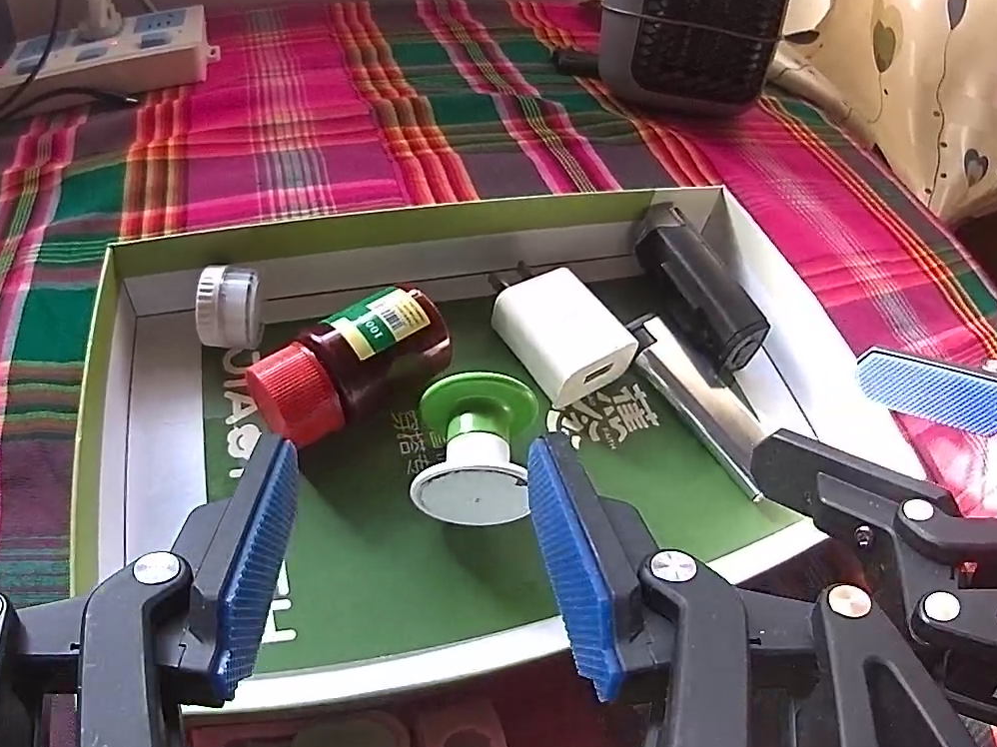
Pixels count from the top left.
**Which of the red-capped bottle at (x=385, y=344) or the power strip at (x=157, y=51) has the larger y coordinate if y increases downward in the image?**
the red-capped bottle

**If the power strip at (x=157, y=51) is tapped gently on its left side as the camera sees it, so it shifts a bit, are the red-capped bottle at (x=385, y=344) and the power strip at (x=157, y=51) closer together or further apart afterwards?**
closer together

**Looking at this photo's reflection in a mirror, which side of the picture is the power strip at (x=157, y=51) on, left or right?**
right

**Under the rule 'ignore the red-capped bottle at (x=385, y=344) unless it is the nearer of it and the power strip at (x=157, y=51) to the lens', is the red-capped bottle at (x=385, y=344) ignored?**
no

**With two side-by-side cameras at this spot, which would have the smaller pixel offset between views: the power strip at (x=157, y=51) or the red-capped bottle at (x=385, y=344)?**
the power strip

